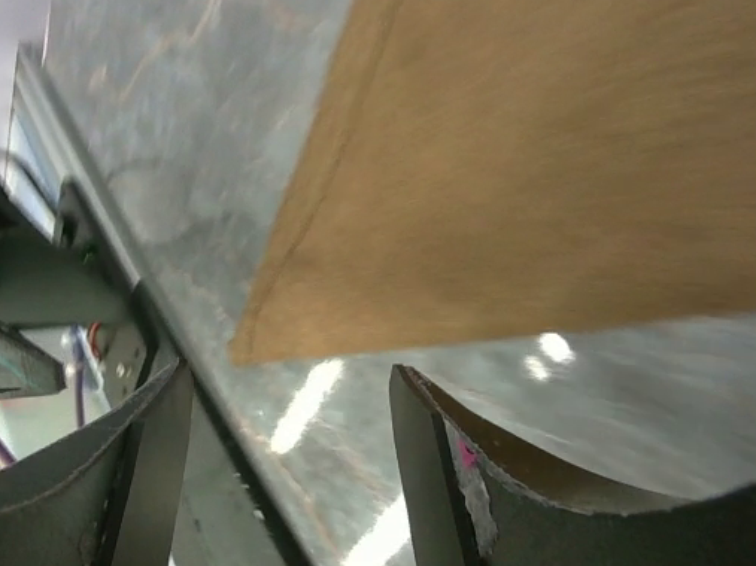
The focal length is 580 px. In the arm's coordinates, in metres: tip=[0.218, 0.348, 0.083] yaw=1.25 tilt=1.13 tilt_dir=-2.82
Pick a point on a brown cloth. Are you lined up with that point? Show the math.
Brown cloth: at (542, 151)
Going straight down, the gripper lands at: (460, 354)
Gap right in the image ≈ 0.031 m
Gap up in the image ≈ 0.062 m
Image right, in the arm's axes = (cos(yaw), sin(yaw)) = (cos(1.25), sin(1.25)) = (0.315, 0.949)
Image up, in the arm's axes = (-sin(yaw), cos(yaw)) = (-0.949, 0.315)
Move = gap right × image right + gap up × image up = 0.031 × (0.315, 0.949) + 0.062 × (-0.949, 0.315) = (-0.049, 0.049) m
Goal = tip + move = (0.218, 0.348) + (-0.049, 0.049) = (0.169, 0.397) m
Length of the move = √((-0.049)² + 0.049²) = 0.069 m
Lined up (within 0.02 m)? 0.069 ≥ 0.02, so no
